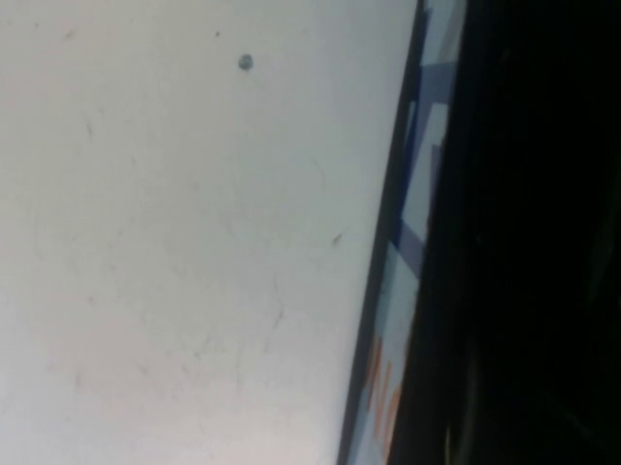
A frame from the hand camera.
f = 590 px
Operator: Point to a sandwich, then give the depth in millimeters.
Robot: No sandwich in this image
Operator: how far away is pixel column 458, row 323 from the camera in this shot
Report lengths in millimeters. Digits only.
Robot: 109
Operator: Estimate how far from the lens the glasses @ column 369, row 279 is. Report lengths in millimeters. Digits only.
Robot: No glasses in view
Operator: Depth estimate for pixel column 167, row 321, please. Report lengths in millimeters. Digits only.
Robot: 153
